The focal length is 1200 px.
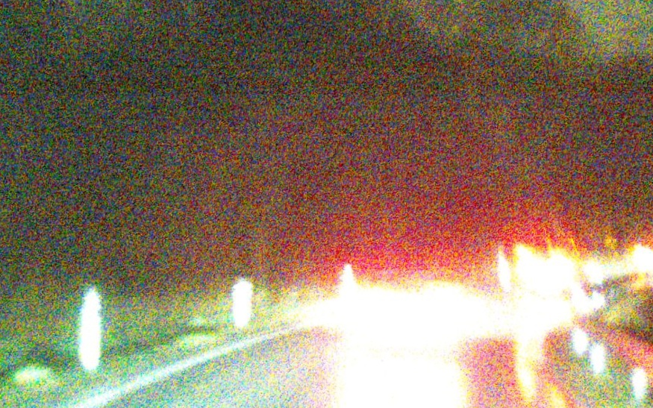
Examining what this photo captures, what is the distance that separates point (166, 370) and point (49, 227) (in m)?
17.8

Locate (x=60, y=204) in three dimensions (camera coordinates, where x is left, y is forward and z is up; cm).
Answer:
(835, 3765, -1)

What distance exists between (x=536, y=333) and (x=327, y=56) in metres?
13.2

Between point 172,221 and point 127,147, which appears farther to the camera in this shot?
point 127,147

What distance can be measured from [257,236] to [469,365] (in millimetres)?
23342

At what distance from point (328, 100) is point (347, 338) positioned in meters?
20.1

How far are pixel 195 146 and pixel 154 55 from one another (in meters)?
4.77

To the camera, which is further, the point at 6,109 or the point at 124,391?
the point at 6,109

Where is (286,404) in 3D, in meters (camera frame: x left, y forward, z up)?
(0.46, 13.71, -2.19)

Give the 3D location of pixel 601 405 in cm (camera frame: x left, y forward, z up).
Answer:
(-316, 1382, -221)

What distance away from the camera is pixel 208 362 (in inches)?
766

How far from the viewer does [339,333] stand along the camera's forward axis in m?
19.6

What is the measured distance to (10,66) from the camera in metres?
40.4

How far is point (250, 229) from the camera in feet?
138

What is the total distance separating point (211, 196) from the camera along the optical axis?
35.8m

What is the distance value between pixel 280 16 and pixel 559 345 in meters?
18.5

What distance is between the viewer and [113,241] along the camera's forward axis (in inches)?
1265

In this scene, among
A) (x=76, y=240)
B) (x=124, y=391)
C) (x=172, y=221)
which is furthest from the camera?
(x=172, y=221)

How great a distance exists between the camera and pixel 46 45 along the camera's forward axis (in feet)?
135

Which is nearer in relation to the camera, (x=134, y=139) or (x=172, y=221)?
(x=172, y=221)

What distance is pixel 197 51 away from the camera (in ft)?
138

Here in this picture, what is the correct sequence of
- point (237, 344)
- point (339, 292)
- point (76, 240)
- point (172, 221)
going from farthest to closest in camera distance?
1. point (339, 292)
2. point (172, 221)
3. point (76, 240)
4. point (237, 344)

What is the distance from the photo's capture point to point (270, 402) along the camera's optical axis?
1371 centimetres
